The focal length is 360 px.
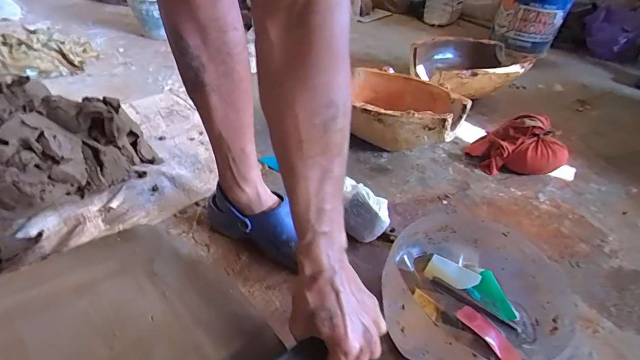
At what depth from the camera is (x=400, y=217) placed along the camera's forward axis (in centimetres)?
73.4

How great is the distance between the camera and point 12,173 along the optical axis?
0.529 m

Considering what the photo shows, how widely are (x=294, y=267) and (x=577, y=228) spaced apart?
631mm

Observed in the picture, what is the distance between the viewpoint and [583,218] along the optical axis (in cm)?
79.1

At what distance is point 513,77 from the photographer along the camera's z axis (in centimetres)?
107.8

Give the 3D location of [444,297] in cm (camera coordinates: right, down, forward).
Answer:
(19.7, 18.6, 56.7)

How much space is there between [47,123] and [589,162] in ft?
4.030

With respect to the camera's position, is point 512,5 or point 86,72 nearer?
point 86,72

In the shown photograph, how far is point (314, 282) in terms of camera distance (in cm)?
36.2

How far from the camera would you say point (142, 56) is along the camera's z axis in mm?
1184

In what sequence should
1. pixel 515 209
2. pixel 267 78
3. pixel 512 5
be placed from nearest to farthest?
pixel 267 78 → pixel 515 209 → pixel 512 5

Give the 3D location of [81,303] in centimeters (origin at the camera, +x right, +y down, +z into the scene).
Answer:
(-27.6, 14.3, 41.4)

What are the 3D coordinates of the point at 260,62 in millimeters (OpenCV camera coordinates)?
(-52, -102, 312)

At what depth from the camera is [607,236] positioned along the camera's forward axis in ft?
2.479

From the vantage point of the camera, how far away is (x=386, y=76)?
1.039 m

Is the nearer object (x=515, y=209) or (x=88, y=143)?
(x=88, y=143)

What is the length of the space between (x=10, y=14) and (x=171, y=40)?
4.504 ft

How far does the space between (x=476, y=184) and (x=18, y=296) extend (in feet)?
2.795

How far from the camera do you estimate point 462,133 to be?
1.087 m

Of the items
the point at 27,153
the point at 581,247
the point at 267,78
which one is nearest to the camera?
the point at 267,78

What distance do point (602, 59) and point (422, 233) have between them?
55.29 inches

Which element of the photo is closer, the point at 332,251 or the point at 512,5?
the point at 332,251

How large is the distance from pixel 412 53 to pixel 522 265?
32.19 inches
